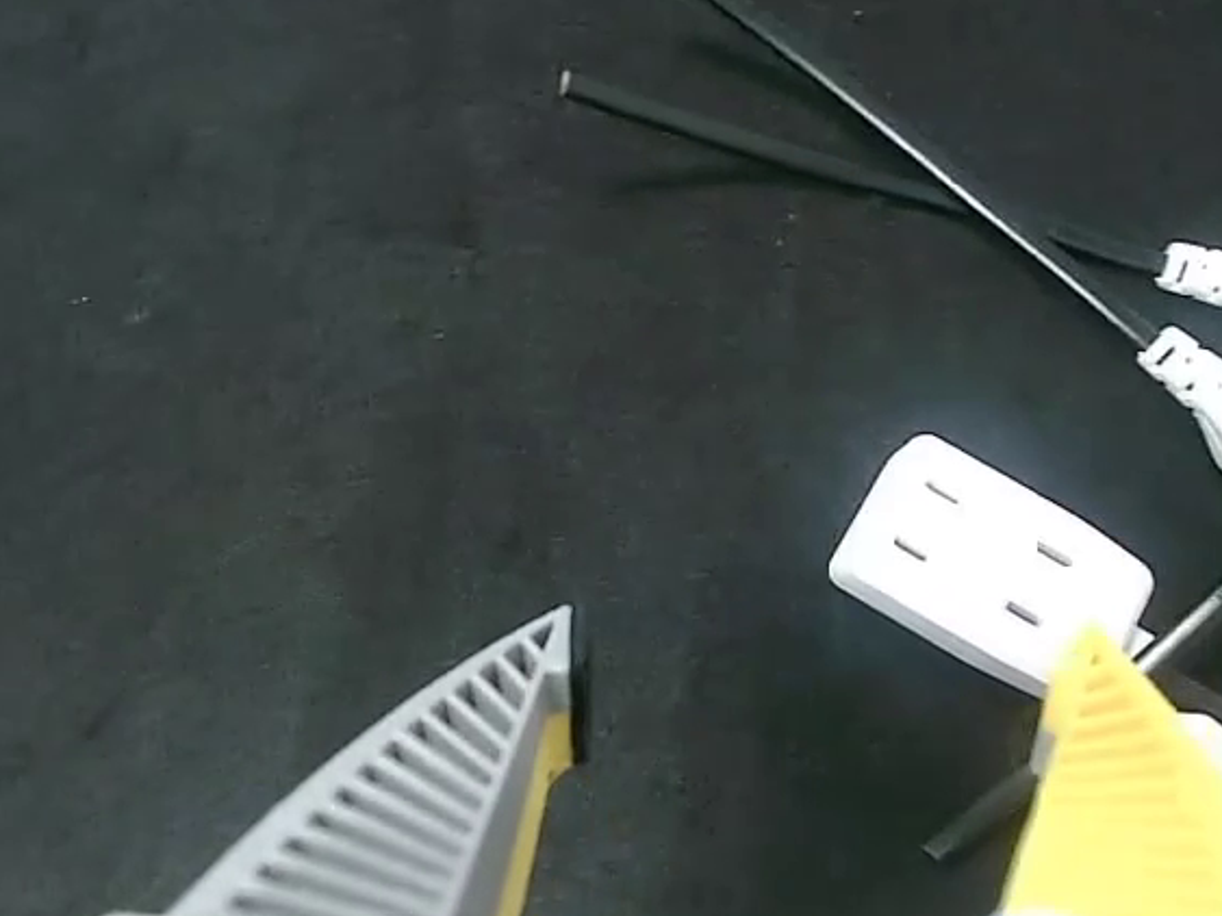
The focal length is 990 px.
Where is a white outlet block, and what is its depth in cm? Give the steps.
Location: (951, 550)
Edges: (953, 655), (1044, 499)
Size in the image = sqrt((1044 - 953)^2 + (655 - 499)^2) = 181 px
Actual size: about 3.1 cm
Depth = focal length * actual size / size in the image = 990 * 3.1 / 181 = 17.0 cm
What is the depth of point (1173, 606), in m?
0.187
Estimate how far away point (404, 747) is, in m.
0.100
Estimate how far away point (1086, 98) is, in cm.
21.2
